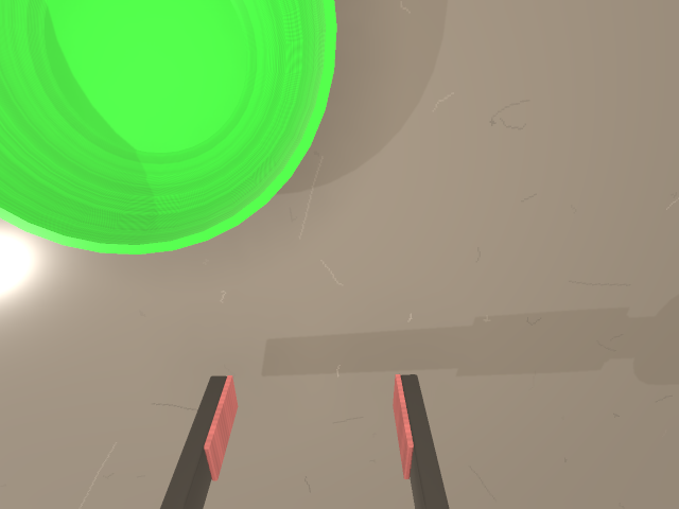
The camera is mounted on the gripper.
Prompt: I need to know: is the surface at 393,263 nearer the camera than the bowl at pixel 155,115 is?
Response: No.

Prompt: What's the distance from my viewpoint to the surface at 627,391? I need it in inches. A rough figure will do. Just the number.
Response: 8

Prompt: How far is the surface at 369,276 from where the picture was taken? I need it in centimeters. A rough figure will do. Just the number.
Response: 16

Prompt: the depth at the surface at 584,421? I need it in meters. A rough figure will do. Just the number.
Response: 0.19

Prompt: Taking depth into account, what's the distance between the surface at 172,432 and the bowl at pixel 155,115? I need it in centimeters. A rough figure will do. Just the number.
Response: 14

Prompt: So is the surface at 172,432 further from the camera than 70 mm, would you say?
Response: Yes.

